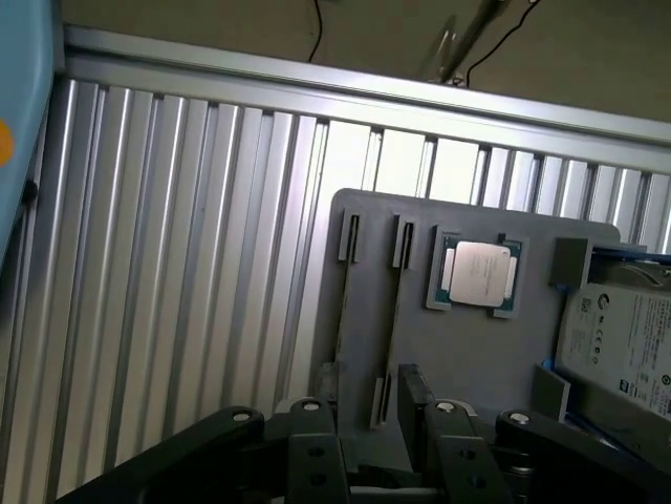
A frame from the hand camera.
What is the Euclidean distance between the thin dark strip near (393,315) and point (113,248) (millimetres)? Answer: 210
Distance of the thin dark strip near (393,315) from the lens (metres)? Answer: 0.293
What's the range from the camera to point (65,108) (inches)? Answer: 11.6
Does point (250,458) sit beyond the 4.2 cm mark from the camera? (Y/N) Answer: Y
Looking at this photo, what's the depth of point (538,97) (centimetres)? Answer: 116.1
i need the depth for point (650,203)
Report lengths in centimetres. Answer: 30.0
